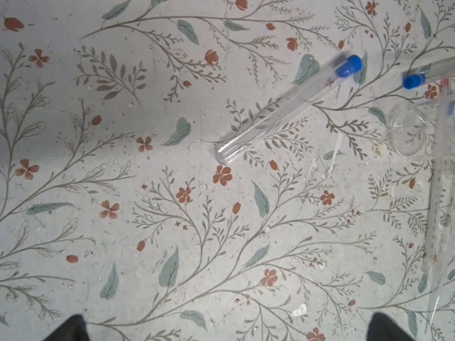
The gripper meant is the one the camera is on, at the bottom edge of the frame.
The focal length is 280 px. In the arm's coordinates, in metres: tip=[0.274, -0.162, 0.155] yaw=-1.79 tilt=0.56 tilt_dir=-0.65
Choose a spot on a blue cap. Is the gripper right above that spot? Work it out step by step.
Blue cap: pixel (351, 65)
Going straight down, the gripper lands at: (179, 241)
Offset right in the picture ≈ 0.153 m
Offset up in the picture ≈ 0.144 m
Picture right, in the arm's axes = (cos(yaw), sin(yaw)) = (cos(-1.79), sin(-1.79)) = (-0.217, -0.976)
Picture up, in the arm's axes = (-sin(yaw), cos(yaw)) = (0.976, -0.217)
Move = offset right * picture right + offset up * picture up = 0.153 * (-0.217, -0.976) + 0.144 * (0.976, -0.217) = (0.107, -0.181) m
Target = tip + move = (0.274, -0.162) + (0.107, -0.181) = (0.381, -0.343) m
Distance to move = sqrt(0.107^2 + (-0.181)^2) = 0.210 m
Lined up (within 0.02 m)? 0.210 >= 0.02, so no
